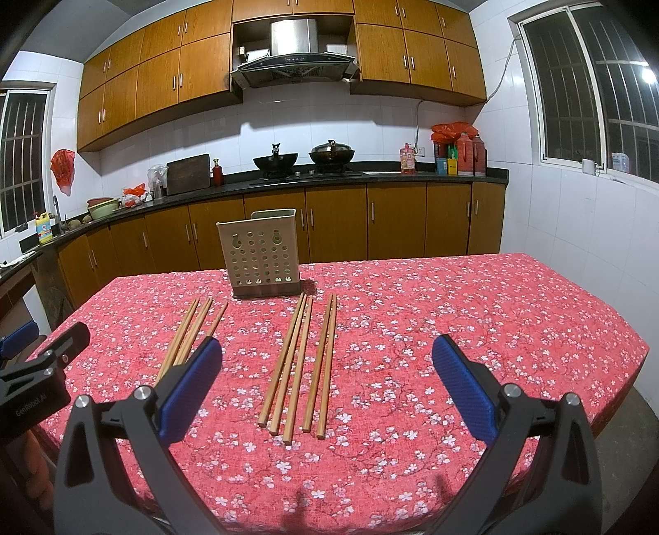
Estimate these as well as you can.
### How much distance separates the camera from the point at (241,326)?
36.7 cm.

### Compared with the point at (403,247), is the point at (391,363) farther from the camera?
No.

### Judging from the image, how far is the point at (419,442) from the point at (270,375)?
18.0 cm.

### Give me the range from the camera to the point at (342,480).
15.3 cm.

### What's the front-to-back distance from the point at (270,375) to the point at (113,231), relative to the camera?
111.3 cm.

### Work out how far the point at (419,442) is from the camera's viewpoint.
17.9 cm.

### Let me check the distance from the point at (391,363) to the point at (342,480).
15.5 cm.

